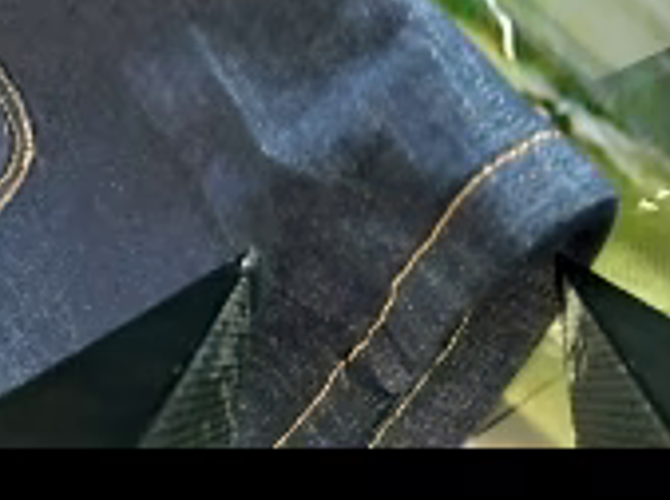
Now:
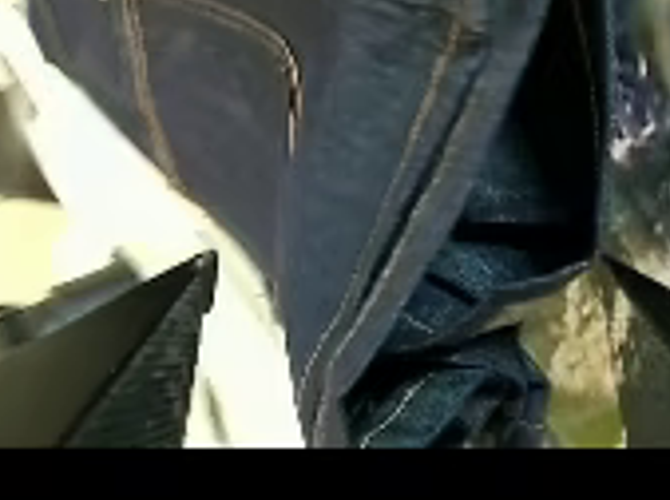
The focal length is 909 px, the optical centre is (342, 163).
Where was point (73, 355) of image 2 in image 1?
on the gripper
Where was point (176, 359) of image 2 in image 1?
on the gripper
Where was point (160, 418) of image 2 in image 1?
on the gripper
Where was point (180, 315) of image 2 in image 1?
on the gripper
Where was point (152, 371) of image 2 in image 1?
on the gripper
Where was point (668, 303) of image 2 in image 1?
on the gripper
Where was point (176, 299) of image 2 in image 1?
on the gripper
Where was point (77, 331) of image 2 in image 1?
on the gripper
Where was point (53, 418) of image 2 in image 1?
on the gripper
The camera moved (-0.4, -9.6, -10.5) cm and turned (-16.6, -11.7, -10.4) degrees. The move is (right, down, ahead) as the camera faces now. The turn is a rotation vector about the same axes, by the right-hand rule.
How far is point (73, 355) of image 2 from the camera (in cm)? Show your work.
Same point in image 1: it moves with the camera, so can't triangulate
Estimated depth ≈ 12.6 cm
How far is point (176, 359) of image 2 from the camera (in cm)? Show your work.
Same point in image 1: it moves with the camera, so can't triangulate
Estimated depth ≈ 15.5 cm
